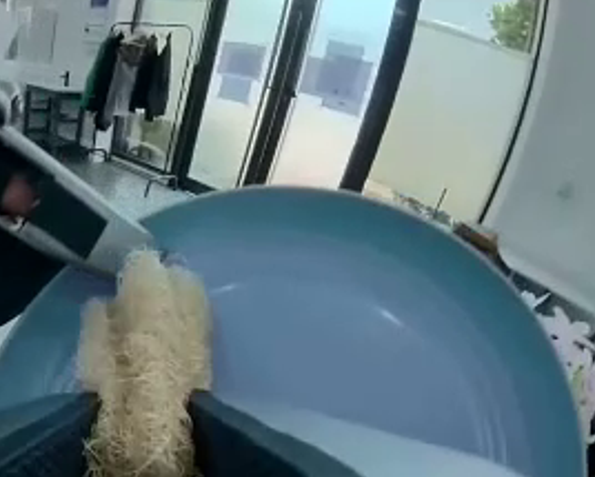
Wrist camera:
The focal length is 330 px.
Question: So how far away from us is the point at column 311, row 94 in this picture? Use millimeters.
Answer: Depth: 2693 millimeters.

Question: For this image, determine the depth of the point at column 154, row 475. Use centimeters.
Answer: About 7.6 centimeters from the camera.

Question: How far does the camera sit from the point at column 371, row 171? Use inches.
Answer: It's roughly 106.7 inches from the lens.

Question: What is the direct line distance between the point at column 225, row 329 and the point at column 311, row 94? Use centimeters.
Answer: roughly 280.0 centimeters

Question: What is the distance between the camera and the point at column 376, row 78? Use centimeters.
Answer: Maybe 253.0 centimeters.

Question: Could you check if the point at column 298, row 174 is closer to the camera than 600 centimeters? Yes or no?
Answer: yes

